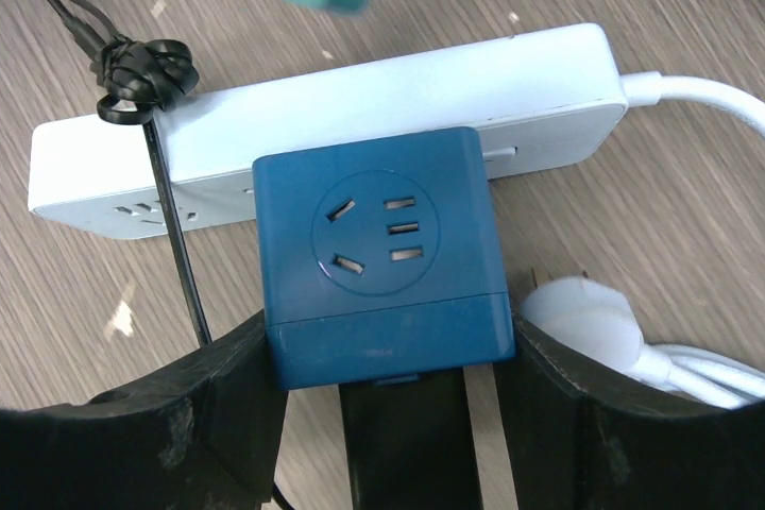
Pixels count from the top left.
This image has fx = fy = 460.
Relative to where the hand is now, is the pale power strip near (526, 87) left or right? Use a full sentence.

Relative to my fingers, the pale power strip near (526, 87) is on my right.

From the tips of the fingers, how far forward along the approach axis is the pale power strip near (526, 87)? Use a full sentence.

The forward distance from the fingertips along the gripper's axis to the pale power strip near (526, 87) is 3.6 cm.

